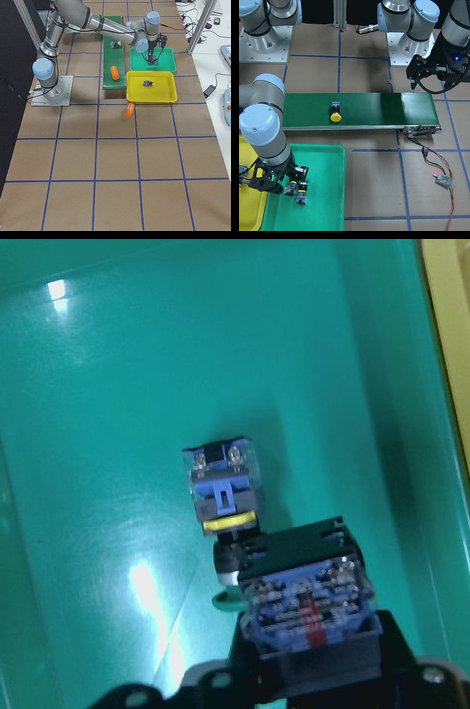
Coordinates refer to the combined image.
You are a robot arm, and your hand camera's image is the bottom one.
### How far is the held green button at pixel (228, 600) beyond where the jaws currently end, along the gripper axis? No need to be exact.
Around 68 mm.

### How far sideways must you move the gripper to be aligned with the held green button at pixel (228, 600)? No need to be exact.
38 mm left.

